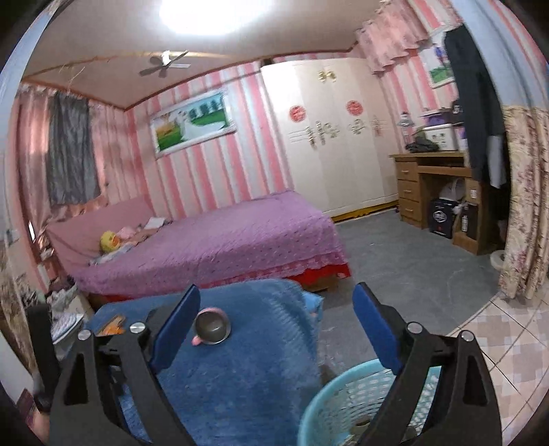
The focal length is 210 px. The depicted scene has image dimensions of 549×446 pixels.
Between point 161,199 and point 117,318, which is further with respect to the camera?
point 161,199

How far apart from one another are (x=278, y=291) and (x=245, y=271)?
0.63m

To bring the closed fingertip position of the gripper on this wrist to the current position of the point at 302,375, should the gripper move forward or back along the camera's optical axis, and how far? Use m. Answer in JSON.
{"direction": "forward", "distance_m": 0.183}

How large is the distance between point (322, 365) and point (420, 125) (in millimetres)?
2528

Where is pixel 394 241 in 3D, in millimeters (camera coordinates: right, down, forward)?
(1068, 141, 1685)

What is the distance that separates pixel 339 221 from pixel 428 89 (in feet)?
6.46

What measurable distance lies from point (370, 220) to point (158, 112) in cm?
346.0

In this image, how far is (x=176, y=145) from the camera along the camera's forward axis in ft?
9.15

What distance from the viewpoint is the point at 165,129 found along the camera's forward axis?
270.3 centimetres

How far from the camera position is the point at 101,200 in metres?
1.91

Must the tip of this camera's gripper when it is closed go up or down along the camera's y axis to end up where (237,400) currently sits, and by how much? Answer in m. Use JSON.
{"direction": "down", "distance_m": 0.245}

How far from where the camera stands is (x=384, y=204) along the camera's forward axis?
2526 millimetres

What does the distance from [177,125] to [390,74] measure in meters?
3.10

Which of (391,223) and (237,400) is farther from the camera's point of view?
(391,223)

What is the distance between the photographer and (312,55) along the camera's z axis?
2.51 m

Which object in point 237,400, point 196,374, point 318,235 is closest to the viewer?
point 237,400

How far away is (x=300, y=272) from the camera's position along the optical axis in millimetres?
1171

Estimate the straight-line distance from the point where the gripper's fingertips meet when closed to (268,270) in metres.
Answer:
1.06

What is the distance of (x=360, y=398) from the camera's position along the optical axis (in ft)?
0.84

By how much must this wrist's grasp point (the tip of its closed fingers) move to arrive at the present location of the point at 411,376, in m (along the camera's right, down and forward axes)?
(0.050, 0.020, -0.078)

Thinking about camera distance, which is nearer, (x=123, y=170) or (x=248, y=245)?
(x=248, y=245)

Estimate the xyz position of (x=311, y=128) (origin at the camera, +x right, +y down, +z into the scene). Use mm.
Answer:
(429, -1153, 2294)

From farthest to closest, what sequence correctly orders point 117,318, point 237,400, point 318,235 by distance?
point 318,235 → point 117,318 → point 237,400

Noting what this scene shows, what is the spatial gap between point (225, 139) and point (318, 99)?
56.09 inches

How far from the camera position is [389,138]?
2.35m

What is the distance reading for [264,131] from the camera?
2.84 m

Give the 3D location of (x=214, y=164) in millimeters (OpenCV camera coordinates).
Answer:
(-892, -897, 2912)
